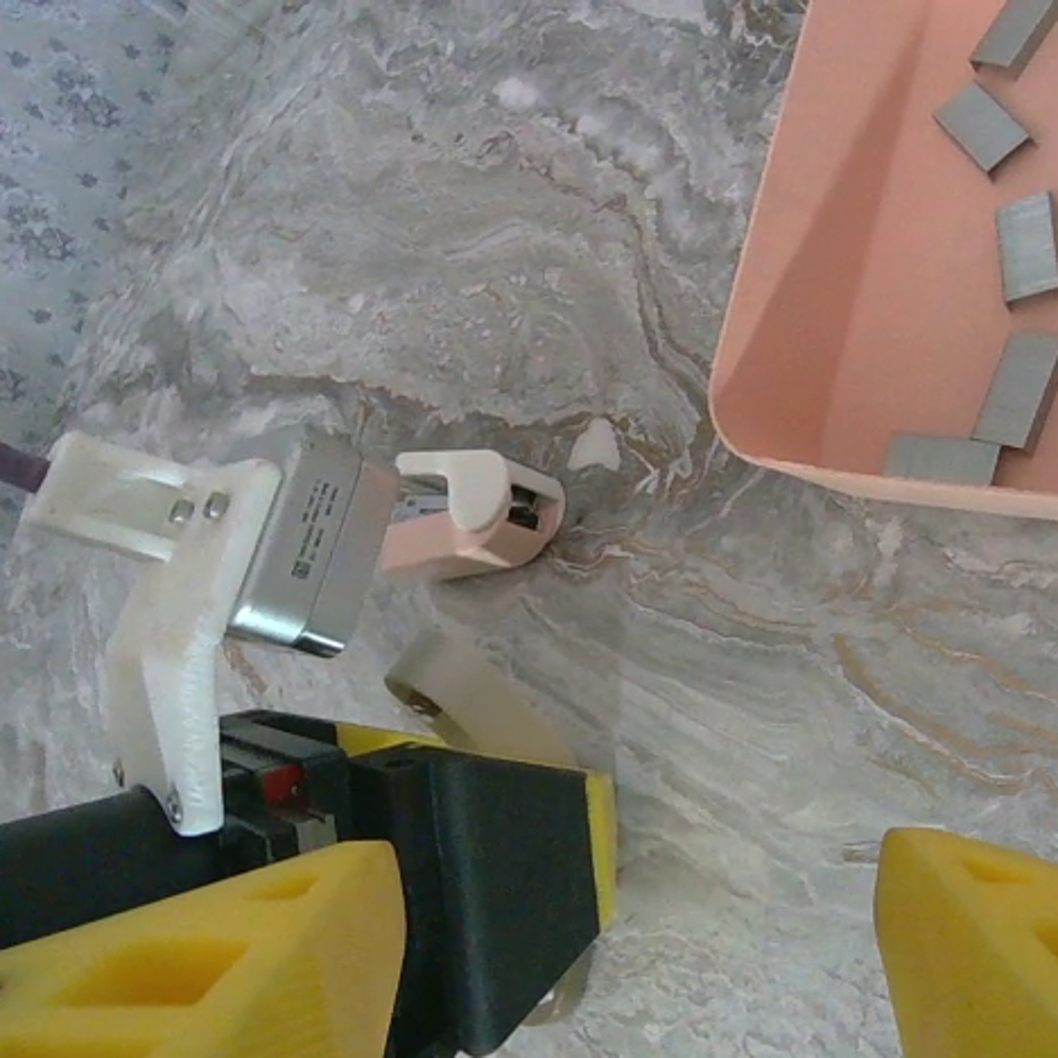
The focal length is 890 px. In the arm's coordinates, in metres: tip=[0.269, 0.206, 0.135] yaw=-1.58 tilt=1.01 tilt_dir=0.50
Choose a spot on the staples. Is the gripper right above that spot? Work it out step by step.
Staples: pixel (1029, 245)
Spot straight below the gripper: (993, 886)
Gap right in the image ~ 0.036 m
Gap up in the image ~ 0.137 m
Image right, in the arm's axes = (cos(yaw), sin(yaw)) = (cos(-1.58), sin(-1.58)) = (-0.009, -1.000)
Image up, in the arm's axes = (-sin(yaw), cos(yaw)) = (1.000, -0.009)
Move = gap right * image right + gap up * image up = 0.036 * (-0.009, -1.000) + 0.137 * (1.000, -0.009) = (0.137, -0.037) m
New position = tip + move = (0.269, 0.206) + (0.137, -0.037) = (0.406, 0.169) m
Length of the move = sqrt(0.137**2 + (-0.037)**2) = 0.142 m
Lined up (within 0.02 m)? 0.142 >= 0.02, so no
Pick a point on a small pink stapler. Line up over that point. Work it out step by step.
Small pink stapler: pixel (480, 509)
Spot straight below the gripper: (993, 886)
Gap right in the image ~ -0.122 m
Gap up in the image ~ 0.110 m
Image right, in the arm's axes = (cos(yaw), sin(yaw)) = (cos(-1.58), sin(-1.58)) = (-0.009, -1.000)
Image up, in the arm's axes = (-sin(yaw), cos(yaw)) = (1.000, -0.009)
Move = gap right * image right + gap up * image up = -0.122 * (-0.009, -1.000) + 0.110 * (1.000, -0.009) = (0.111, 0.121) m
New position = tip + move = (0.269, 0.206) + (0.111, 0.121) = (0.380, 0.327) m
Length of the move = sqrt(0.111**2 + 0.121**2) = 0.164 m
Lined up before moving (within 0.02 m)? 0.164 >= 0.02, so no
